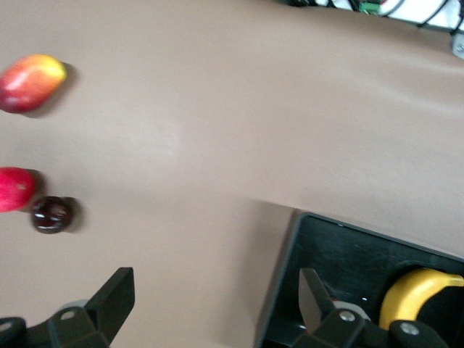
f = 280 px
Fingers up or down in cam image for the banana	down
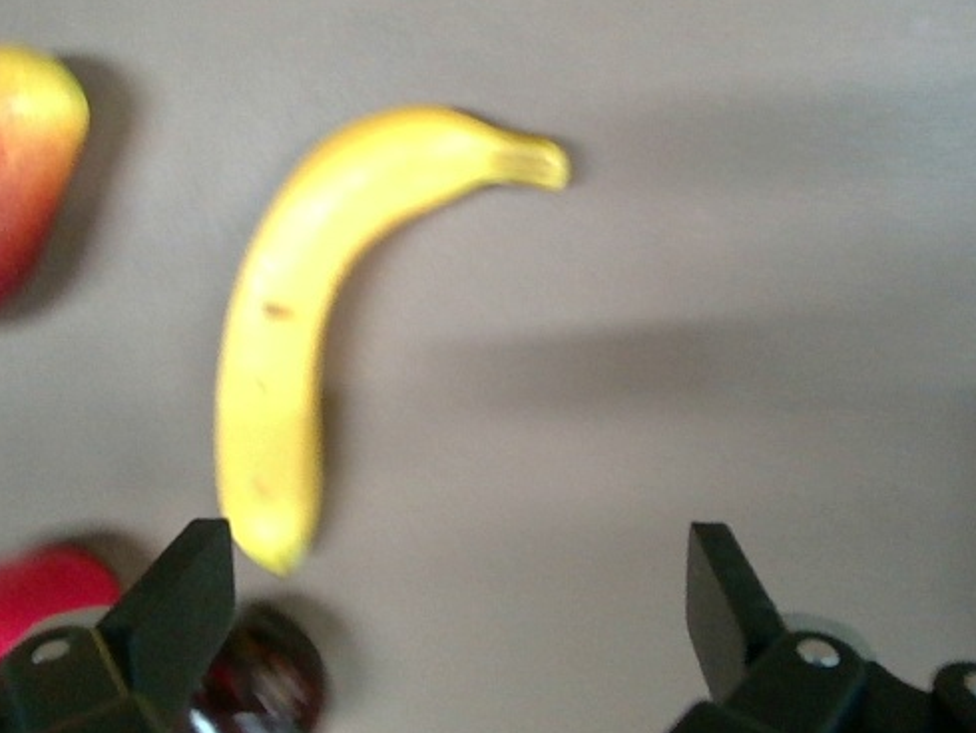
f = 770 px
Fingers up or down in cam image for the banana	up
